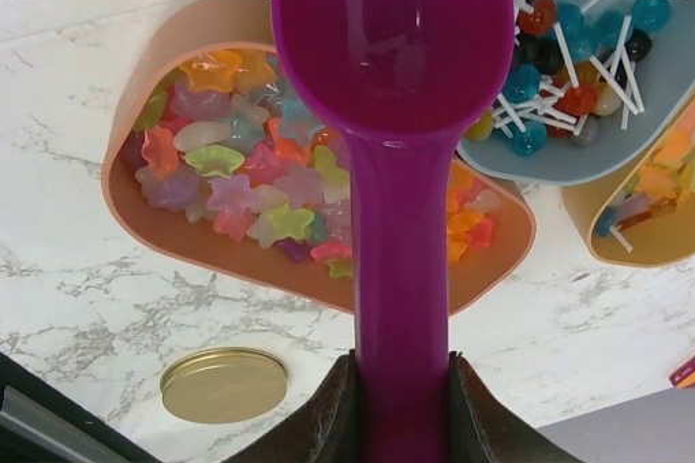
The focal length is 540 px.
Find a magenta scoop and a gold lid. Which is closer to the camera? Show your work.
Magenta scoop: pixel (395, 51), depth ≈ 9.2 cm
Gold lid: pixel (221, 385), depth ≈ 36.2 cm
Comparison: 9.2 < 36.2
Closer: magenta scoop
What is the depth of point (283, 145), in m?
0.215
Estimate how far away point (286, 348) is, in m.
0.365
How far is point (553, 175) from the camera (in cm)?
24.0
